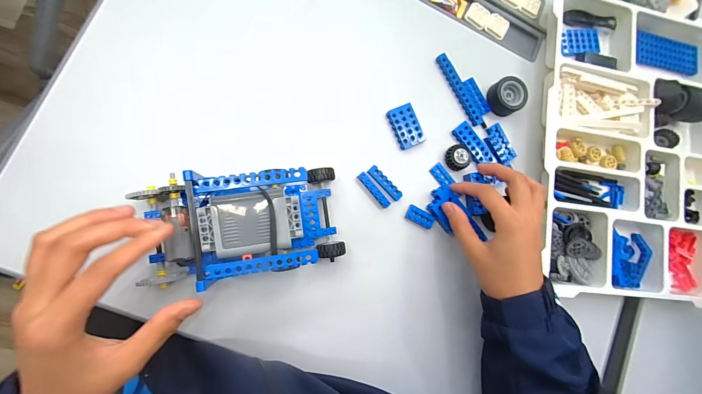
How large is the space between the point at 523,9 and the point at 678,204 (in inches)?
12.52

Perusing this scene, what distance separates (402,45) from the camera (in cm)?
38.0

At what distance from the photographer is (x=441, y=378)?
34.7 centimetres

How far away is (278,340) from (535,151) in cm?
37.1

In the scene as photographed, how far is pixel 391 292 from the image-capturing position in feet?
1.14

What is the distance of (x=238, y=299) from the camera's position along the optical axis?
1.050 ft

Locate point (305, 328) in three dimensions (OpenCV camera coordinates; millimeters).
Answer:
(-49, 139, 332)

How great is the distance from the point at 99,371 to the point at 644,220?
557 mm

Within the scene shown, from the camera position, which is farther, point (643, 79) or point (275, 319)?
point (643, 79)

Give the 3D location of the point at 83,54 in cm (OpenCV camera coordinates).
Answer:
(-26.1, -14.0, 30.6)

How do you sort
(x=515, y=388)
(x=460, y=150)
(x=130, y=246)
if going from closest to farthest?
1. (x=130, y=246)
2. (x=515, y=388)
3. (x=460, y=150)

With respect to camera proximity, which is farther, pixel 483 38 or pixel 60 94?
pixel 483 38

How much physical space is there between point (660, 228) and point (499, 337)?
0.929 ft

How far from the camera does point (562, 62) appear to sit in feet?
1.24

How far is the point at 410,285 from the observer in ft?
1.16

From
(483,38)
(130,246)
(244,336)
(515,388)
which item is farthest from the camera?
(483,38)

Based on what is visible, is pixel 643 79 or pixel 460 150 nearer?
pixel 460 150

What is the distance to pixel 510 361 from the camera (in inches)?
11.08

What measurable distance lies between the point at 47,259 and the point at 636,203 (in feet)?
1.90

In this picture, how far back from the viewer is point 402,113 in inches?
14.16

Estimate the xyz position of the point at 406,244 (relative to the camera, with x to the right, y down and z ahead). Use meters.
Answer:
(0.063, 0.055, 0.356)

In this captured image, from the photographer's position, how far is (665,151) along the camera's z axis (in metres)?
0.41

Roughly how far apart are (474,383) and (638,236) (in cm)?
28.7
